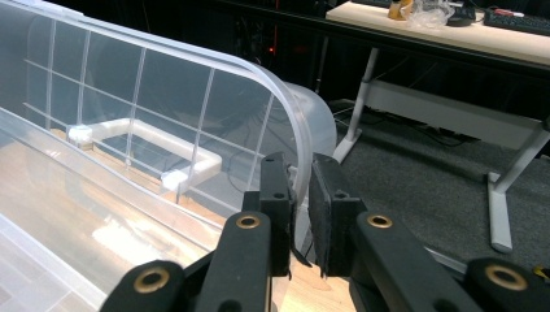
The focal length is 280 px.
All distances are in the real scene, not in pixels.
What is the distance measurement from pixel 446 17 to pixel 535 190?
1.123 meters

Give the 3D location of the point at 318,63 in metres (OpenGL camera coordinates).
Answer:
(0.266, 0.560, -1.705)

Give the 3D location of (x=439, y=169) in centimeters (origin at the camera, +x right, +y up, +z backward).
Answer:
(87.3, -7.3, -148.9)

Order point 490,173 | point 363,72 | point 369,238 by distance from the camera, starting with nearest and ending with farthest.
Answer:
point 369,238 < point 490,173 < point 363,72

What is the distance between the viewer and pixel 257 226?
0.069 meters

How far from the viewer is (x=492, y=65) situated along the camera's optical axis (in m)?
0.679

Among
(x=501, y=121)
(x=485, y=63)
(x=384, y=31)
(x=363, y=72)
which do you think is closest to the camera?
(x=485, y=63)

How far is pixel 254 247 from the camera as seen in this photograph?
0.062 meters

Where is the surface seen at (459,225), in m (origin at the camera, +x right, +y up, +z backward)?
(0.803, -0.302, -1.212)

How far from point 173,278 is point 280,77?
194.8 cm

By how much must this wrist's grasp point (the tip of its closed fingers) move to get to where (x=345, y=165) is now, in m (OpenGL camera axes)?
(0.362, -0.045, -1.360)

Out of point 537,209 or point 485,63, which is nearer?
point 485,63

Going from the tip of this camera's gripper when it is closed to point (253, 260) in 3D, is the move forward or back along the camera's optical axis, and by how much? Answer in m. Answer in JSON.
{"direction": "back", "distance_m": 0.054}

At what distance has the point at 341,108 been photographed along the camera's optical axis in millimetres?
1863

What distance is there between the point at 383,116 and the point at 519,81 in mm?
1177

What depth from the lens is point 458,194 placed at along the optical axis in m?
1.358

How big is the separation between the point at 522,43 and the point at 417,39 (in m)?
0.311

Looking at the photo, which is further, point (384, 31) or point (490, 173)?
point (490, 173)

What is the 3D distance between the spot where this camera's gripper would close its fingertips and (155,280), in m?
0.068

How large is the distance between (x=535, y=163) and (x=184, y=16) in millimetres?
2054

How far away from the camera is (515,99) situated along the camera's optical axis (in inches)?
56.97

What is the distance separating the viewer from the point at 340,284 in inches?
12.54

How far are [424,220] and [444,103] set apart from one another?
1.771 ft

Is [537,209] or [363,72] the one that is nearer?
[537,209]

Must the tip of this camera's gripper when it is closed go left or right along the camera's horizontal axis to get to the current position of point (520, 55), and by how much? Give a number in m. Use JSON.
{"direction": "right", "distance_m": 0.604}

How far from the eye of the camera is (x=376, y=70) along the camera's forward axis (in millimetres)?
1463

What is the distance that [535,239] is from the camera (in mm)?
1178
